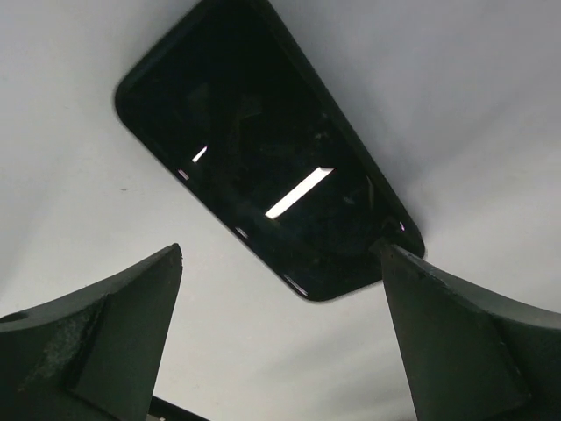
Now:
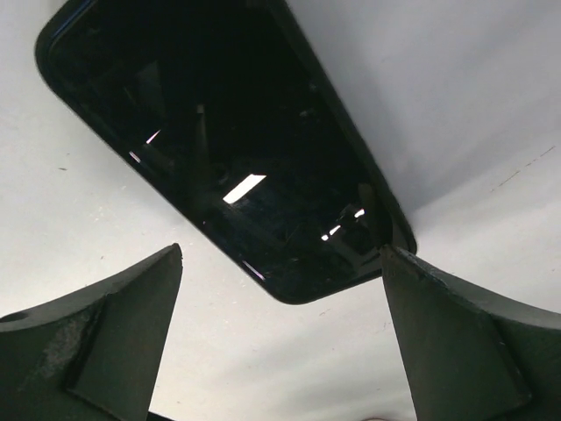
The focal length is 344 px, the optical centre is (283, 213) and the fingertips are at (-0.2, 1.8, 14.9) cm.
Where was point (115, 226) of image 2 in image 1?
[164, 236]
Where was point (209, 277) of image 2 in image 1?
[243, 280]
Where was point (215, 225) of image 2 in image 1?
[248, 231]
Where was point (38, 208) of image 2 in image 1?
[102, 222]
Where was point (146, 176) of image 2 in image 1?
[193, 191]
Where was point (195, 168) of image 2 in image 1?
[232, 183]
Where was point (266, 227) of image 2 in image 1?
[291, 232]
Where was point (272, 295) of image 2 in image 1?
[298, 295]
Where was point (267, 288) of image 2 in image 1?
[294, 288]
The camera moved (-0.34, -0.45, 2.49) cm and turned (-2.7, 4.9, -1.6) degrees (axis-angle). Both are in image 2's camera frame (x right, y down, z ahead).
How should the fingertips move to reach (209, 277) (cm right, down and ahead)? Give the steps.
Same point in image 1: (243, 280)
Lens distortion: small, but the point shifts too little to triangulate reliably
Depth: about 18.5 cm
Right of the camera = (x - centre x) * depth / focal length = (209 - 283) * 18.5 / 344 = -4.0 cm
Down from the camera = (y - centre y) * depth / focal length = (277 - 213) * 18.5 / 344 = 3.4 cm
From the fingertips = (right, down, depth) - fingertips = (-4.0, 3.4, 18.5) - (-0.2, 1.8, 14.9) = (-3.8, 1.6, 3.6) cm
Would closing now pinch that exact spot? no
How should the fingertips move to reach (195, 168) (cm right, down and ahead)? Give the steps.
Same point in image 1: (232, 183)
Lens distortion: small
Without the rotation = (232, 183) rotated by (2.7, -4.9, 1.6) degrees = (202, 164)
Parallax in x = 202 - 195 = 7 px, too small to triangulate
Depth: about 13.5 cm
Right of the camera = (x - centre x) * depth / focal length = (195 - 283) * 13.5 / 344 = -3.5 cm
Down from the camera = (y - centre y) * depth / focal length = (168 - 213) * 13.5 / 344 = -1.8 cm
From the fingertips = (right, down, depth) - fingertips = (-3.5, -1.8, 13.5) - (-0.2, 1.8, 14.9) = (-3.3, -3.6, -1.4) cm
Would closing now pinch that exact spot? no
